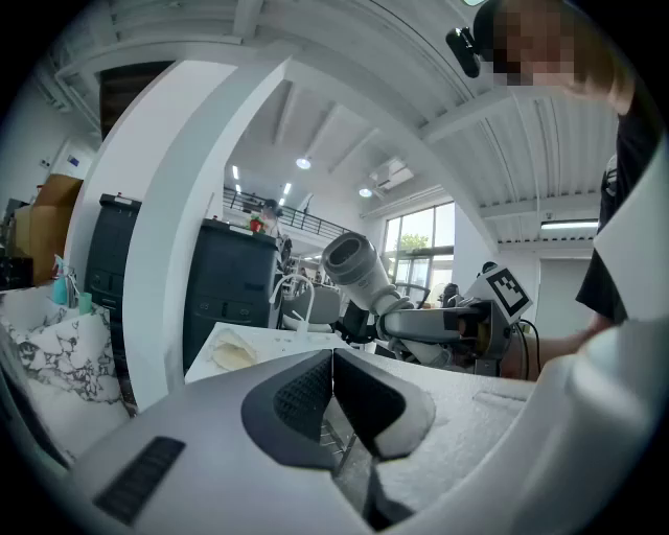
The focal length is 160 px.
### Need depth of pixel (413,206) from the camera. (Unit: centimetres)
595.1 centimetres

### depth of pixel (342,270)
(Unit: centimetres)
18.6 centimetres

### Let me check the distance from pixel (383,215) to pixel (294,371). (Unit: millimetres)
8061 millimetres

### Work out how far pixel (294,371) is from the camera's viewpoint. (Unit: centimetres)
7.6 centimetres

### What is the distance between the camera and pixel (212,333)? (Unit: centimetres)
57.9 centimetres

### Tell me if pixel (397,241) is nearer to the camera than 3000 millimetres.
nope

